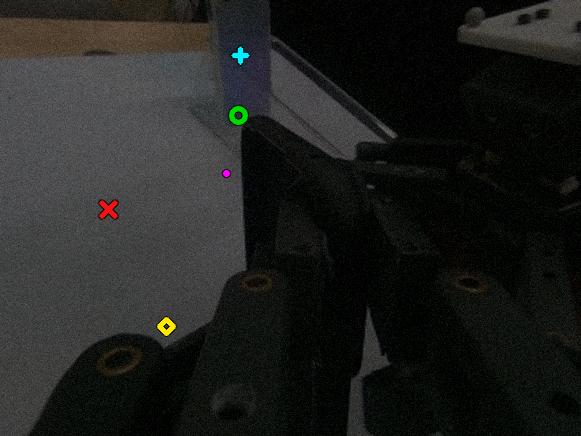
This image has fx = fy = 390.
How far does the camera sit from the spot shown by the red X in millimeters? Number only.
266
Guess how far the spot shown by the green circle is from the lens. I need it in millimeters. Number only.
380
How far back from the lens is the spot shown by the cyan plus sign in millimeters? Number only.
361
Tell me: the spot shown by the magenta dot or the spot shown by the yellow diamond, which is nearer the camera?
spot shown by the yellow diamond
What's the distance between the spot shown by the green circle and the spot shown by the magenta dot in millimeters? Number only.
73
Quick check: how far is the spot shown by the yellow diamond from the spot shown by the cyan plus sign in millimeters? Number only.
252
